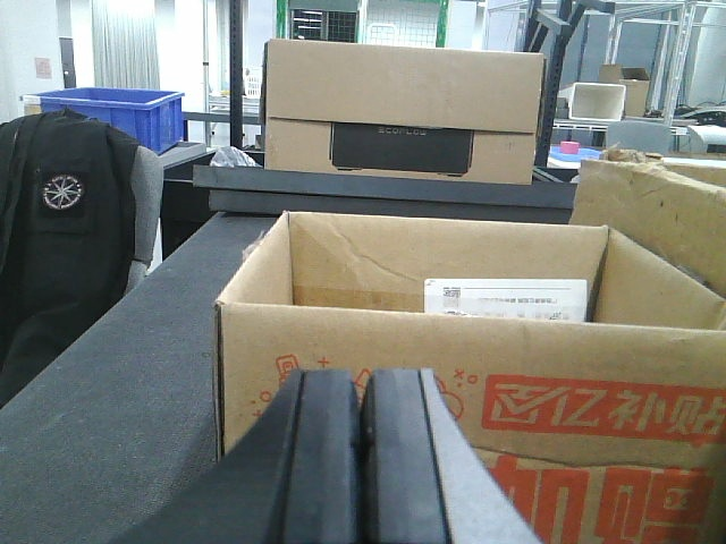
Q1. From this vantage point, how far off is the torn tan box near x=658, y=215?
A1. around 340 millimeters

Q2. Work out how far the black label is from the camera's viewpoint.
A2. around 978 millimeters

